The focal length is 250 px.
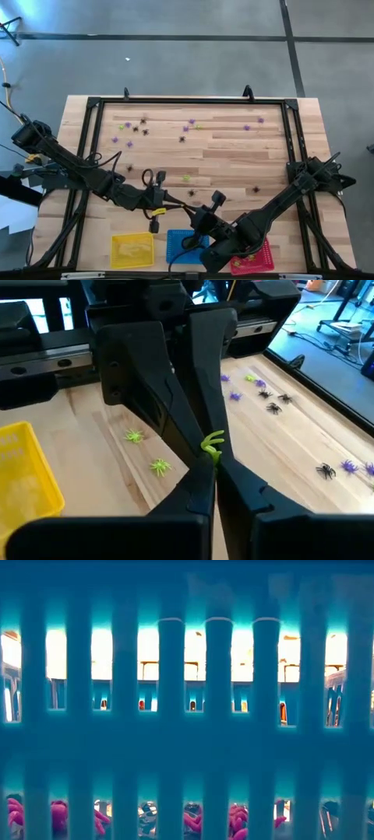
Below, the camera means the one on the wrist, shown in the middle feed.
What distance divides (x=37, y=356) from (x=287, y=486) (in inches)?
15.69

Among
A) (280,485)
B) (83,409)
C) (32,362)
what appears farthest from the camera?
(83,409)

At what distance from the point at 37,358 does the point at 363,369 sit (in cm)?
340.3

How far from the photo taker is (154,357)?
11.8 cm

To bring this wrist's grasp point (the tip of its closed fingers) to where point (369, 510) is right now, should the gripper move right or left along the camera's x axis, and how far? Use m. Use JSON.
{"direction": "right", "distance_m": 0.283}

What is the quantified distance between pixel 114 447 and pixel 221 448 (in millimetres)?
333

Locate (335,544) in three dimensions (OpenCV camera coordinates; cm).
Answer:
(2.1, 1.7, 3.4)

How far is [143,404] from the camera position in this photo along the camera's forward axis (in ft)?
0.45

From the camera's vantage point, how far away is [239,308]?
156 mm

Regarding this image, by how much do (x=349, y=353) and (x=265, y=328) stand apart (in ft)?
11.67

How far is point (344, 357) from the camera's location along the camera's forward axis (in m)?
3.00

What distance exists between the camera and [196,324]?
4.98 inches

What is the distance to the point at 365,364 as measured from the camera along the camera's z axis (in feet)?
9.01

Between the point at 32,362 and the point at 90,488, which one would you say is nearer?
the point at 32,362

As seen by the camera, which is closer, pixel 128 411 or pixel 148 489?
pixel 148 489

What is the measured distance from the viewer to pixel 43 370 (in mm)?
126

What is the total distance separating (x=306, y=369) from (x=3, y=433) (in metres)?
2.79

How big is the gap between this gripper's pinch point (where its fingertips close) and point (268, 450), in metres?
0.38

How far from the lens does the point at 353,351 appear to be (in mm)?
3092

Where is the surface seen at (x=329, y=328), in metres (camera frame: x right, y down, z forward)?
(2.046, -1.309, 3.537)

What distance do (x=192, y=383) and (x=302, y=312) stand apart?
4.56m

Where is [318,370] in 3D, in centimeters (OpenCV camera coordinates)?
(141.6, -53.0, 266.0)

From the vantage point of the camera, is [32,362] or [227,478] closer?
[227,478]

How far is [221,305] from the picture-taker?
0.15 metres

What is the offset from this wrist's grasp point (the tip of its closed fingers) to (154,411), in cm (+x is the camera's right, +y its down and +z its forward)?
(-3.0, -2.3, 2.1)

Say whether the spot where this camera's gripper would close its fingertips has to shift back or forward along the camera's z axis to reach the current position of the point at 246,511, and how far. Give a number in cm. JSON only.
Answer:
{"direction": "back", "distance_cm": 4.6}

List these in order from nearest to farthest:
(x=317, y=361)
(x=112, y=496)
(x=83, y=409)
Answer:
1. (x=112, y=496)
2. (x=83, y=409)
3. (x=317, y=361)
